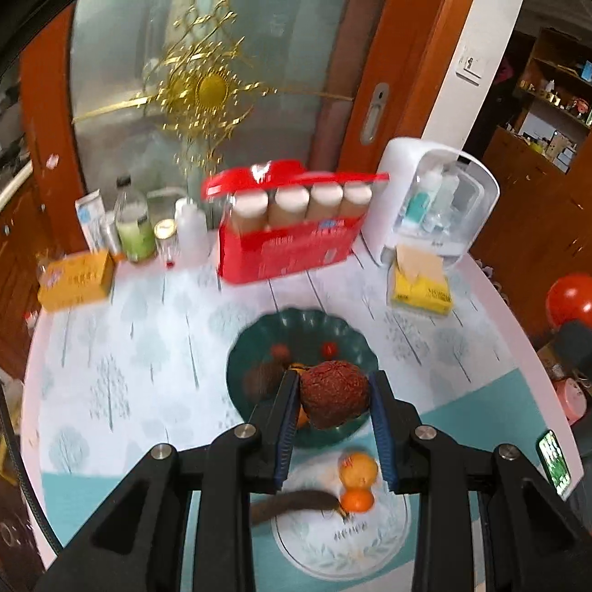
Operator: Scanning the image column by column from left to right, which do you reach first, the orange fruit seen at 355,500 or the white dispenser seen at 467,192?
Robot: The orange fruit
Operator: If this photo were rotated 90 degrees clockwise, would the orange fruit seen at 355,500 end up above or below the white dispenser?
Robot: Above
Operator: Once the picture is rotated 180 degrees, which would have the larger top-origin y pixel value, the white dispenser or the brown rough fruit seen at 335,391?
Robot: The white dispenser
